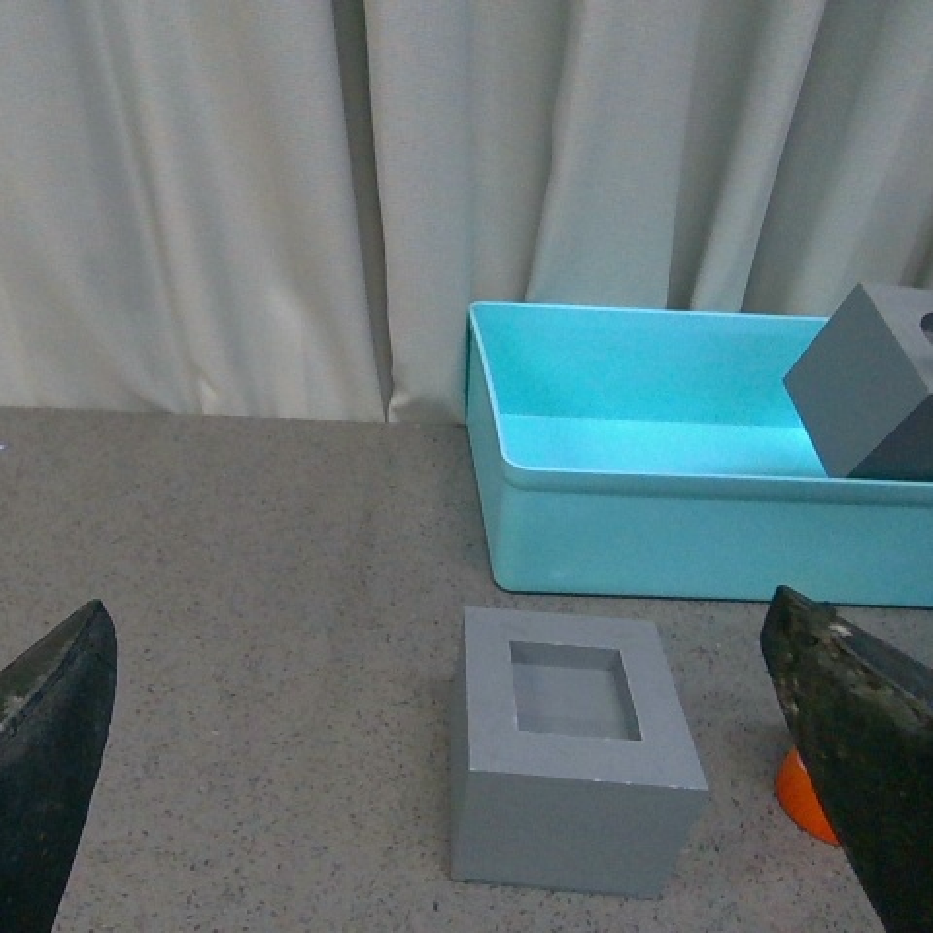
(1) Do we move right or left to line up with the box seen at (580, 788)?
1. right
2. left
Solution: 1. right
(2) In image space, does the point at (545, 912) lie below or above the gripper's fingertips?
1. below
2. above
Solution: 1. below
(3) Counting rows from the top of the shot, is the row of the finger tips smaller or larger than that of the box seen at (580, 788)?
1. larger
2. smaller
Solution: 2. smaller
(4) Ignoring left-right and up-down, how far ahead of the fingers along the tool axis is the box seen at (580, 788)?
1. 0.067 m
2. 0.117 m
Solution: 2. 0.117 m
